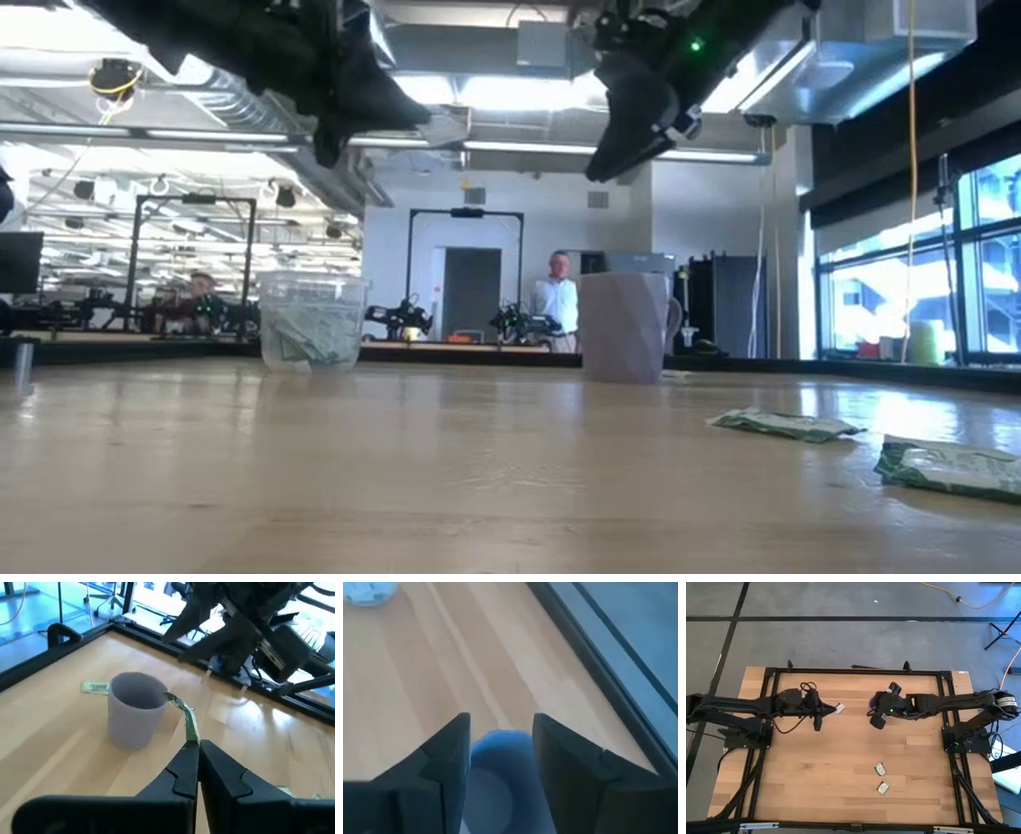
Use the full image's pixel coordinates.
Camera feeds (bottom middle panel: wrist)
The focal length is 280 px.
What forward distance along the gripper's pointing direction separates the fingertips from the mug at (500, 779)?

126 mm.

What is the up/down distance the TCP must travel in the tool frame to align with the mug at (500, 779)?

Down: 130 mm.

